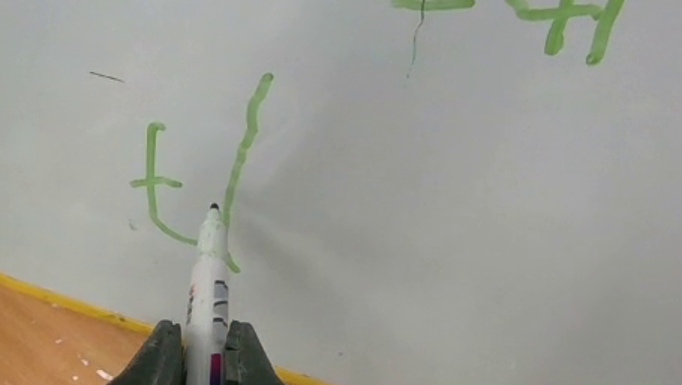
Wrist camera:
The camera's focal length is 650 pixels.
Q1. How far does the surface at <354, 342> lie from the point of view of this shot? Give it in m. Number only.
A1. 0.227

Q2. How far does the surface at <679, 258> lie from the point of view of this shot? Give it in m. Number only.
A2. 0.187

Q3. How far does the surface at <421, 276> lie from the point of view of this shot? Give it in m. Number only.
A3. 0.206

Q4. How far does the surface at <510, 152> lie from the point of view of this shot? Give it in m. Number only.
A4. 0.180

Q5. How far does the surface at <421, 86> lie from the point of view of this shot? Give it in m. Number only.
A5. 0.175

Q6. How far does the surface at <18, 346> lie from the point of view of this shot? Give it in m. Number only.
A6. 0.263

